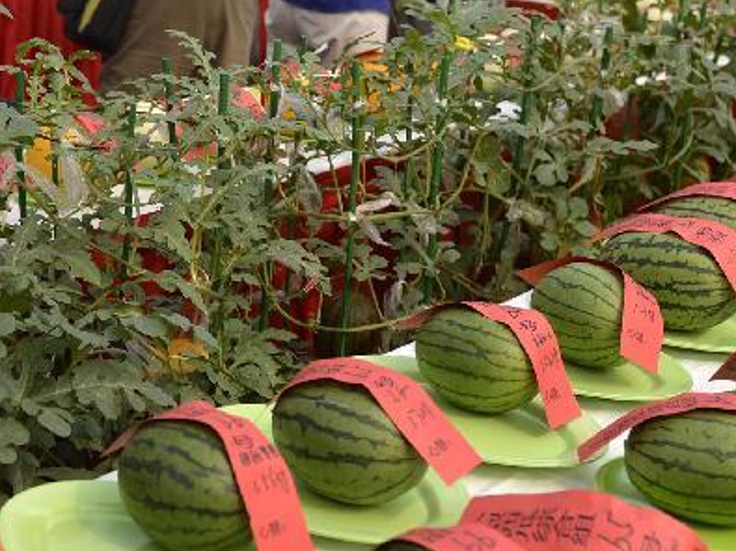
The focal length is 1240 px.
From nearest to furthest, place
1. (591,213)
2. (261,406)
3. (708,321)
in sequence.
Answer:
(261,406) → (708,321) → (591,213)

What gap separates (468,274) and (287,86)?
52 cm

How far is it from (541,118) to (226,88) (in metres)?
0.71

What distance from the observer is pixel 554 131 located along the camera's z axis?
2.00 meters

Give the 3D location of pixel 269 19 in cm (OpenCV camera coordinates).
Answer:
(-29, -75, 359)

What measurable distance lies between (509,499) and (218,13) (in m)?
2.19

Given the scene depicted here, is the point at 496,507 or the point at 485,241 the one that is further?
the point at 485,241

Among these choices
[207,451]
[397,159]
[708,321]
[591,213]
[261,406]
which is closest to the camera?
[207,451]

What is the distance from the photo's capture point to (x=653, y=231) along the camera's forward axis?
1.55 meters

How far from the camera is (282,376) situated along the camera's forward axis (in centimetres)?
166

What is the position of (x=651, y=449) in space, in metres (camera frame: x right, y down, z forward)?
(0.26, 0.16, 1.14)

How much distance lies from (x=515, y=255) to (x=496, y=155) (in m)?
0.17

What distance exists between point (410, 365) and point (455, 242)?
0.75m

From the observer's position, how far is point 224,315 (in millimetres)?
1537

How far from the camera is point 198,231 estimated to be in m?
1.41

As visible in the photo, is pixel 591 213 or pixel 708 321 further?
pixel 591 213

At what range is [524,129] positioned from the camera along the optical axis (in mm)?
1958

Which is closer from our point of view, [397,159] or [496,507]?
[496,507]

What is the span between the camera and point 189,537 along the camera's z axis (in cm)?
99

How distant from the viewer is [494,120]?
1996mm

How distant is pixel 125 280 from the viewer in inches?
60.3

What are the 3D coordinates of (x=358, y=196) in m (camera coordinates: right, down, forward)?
(-0.01, -0.12, 1.83)

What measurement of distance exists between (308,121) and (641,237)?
0.47 m
